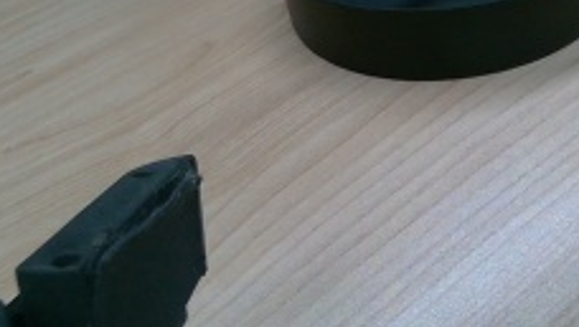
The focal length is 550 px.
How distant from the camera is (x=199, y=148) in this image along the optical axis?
0.702 feet

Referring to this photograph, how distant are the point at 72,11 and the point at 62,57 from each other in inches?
2.01

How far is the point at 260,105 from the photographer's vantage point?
0.734 ft

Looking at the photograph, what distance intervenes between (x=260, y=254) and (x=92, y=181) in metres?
0.082

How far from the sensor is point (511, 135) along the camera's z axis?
0.176 meters

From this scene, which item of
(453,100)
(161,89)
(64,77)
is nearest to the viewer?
(453,100)

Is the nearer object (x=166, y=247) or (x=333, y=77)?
(x=166, y=247)

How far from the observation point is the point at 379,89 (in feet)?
0.692

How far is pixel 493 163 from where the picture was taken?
170 millimetres

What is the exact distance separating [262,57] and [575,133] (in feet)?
0.445

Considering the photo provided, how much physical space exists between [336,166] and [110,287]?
4.87 inches

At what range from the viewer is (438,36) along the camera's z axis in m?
0.191

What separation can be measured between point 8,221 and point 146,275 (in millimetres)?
155

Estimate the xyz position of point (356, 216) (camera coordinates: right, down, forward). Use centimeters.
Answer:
(2.1, 1.7, 17.1)

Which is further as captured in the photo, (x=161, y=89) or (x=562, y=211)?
(x=161, y=89)

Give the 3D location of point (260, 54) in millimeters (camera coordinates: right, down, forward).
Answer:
(-12, -49, 250)

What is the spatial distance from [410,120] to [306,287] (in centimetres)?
7.3

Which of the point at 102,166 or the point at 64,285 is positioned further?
the point at 102,166

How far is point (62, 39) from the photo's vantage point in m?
0.308

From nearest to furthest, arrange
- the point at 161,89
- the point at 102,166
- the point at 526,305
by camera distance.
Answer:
the point at 526,305 < the point at 102,166 < the point at 161,89

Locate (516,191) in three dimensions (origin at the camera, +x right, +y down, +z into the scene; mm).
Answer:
(69, 8, 160)

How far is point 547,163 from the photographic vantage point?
164 millimetres

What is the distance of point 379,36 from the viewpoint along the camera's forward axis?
20.1 centimetres
